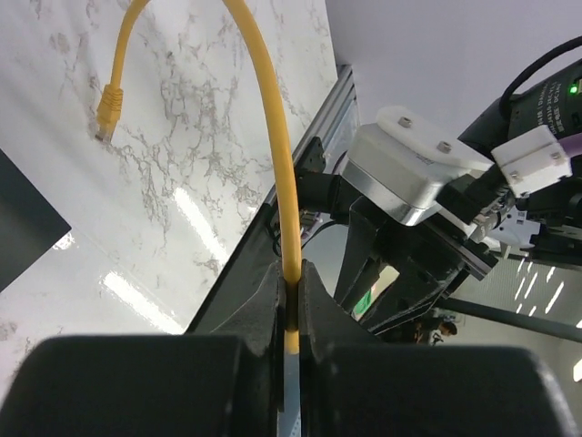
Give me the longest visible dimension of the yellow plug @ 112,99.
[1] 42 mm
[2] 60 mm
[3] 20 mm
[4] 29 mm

1

